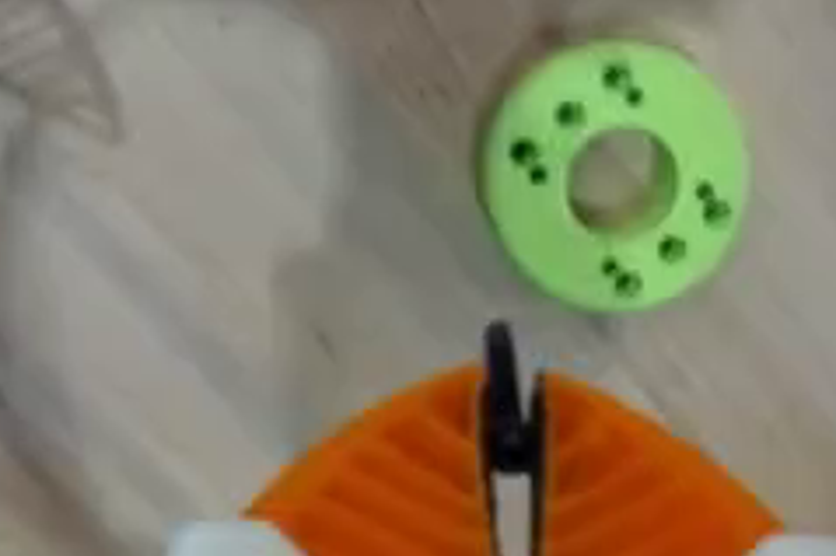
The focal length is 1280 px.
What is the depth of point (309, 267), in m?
0.435
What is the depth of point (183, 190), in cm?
42.1
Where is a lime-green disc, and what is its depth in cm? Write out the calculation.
Location: (610, 85)
Edge pixels: (613, 40), (613, 309)
Span in the image = 309 - 40 = 269 px
True span ~ 8.9 cm
Depth = focal length * true span / span in the image = 1280 * 8.9 / 269 = 42.3 cm
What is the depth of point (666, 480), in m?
0.173
